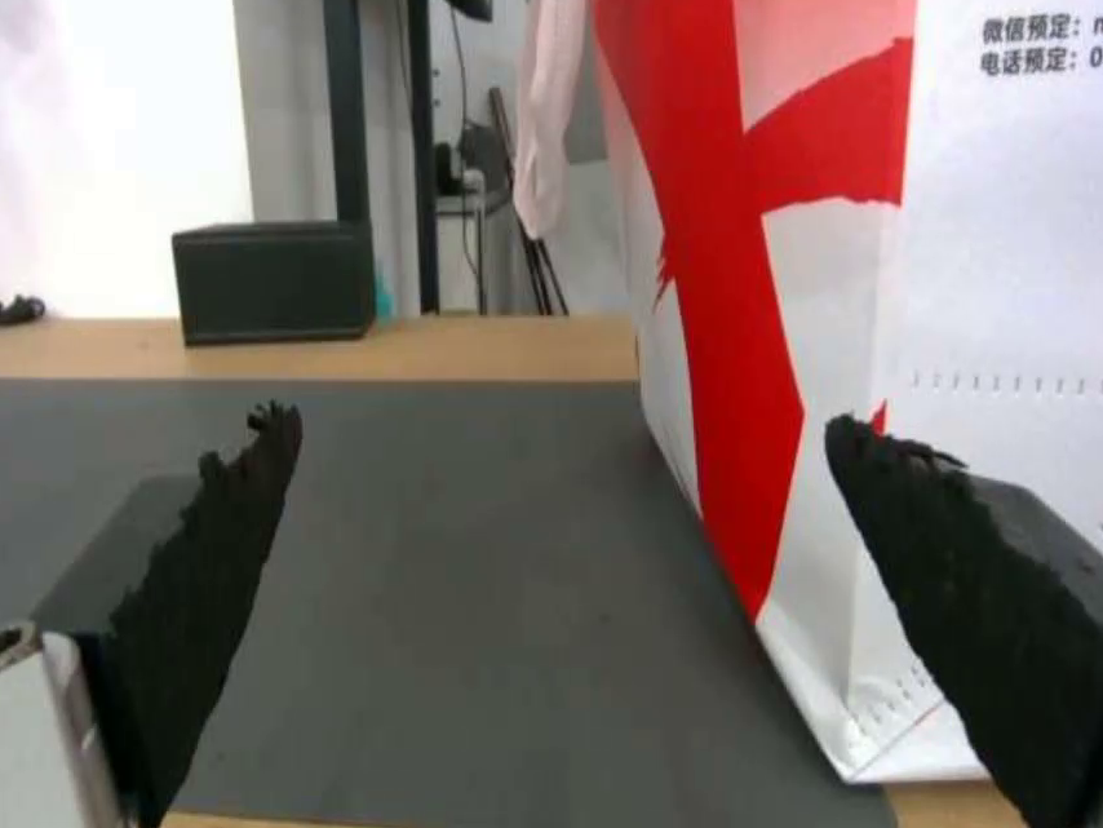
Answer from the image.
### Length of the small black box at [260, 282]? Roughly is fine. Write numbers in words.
Twenty-two centimetres

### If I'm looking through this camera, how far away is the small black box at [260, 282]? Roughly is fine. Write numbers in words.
Seventy-one centimetres

